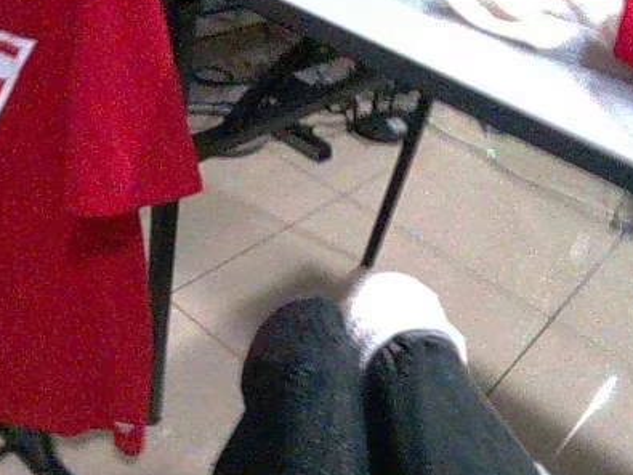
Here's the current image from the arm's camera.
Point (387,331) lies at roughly 83 millimeters from the camera.
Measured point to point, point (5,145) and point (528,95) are 369 millimeters apart.
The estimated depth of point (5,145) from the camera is 485 millimeters.
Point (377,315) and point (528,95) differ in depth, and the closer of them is point (377,315).
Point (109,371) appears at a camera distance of 650 millimeters.
